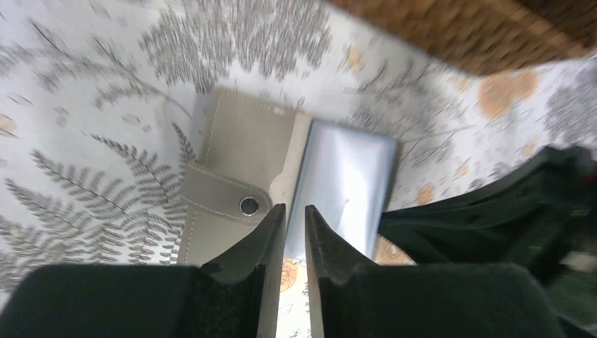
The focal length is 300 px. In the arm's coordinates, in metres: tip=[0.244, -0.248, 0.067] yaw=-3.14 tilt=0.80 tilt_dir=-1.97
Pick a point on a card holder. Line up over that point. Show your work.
Card holder: at (241, 177)
Going straight down, the gripper lands at: (264, 187)
Error right in the picture ≈ -0.014 m
Error up in the picture ≈ 0.007 m
Picture right, in the arm's axes = (cos(yaw), sin(yaw)) = (cos(-3.14), sin(-3.14)) = (-1.000, -0.002)
Picture up, in the arm's axes = (-sin(yaw), cos(yaw)) = (0.002, -1.000)
Move = error right × picture right + error up × picture up = -0.014 × (-1.000, -0.002) + 0.007 × (0.002, -1.000) = (0.014, -0.007) m
New position = tip + move = (0.244, -0.248) + (0.014, -0.007) = (0.258, -0.255) m
Length of the move = √(0.014² + (-0.007)²) = 0.016 m
Lined up before the move (within 0.02 m)? 0.016 < 0.02, so yes
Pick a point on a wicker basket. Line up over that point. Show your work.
Wicker basket: at (490, 35)
Going straight down, the gripper lands at: (264, 187)
Error right in the picture ≈ 0.134 m
Error up in the picture ≈ 0.099 m
Picture right, in the arm's axes = (cos(yaw), sin(yaw)) = (cos(-3.14), sin(-3.14)) = (-1.000, -0.002)
Picture up, in the arm's axes = (-sin(yaw), cos(yaw)) = (0.002, -1.000)
Move = error right × picture right + error up × picture up = 0.134 × (-1.000, -0.002) + 0.099 × (0.002, -1.000) = (-0.134, -0.099) m
New position = tip + move = (0.244, -0.248) + (-0.134, -0.099) = (0.110, -0.347) m
Length of the move = √((-0.134)² + (-0.099)²) = 0.167 m
Lined up before the move (within 0.02 m)? 0.167 ≥ 0.02, so no
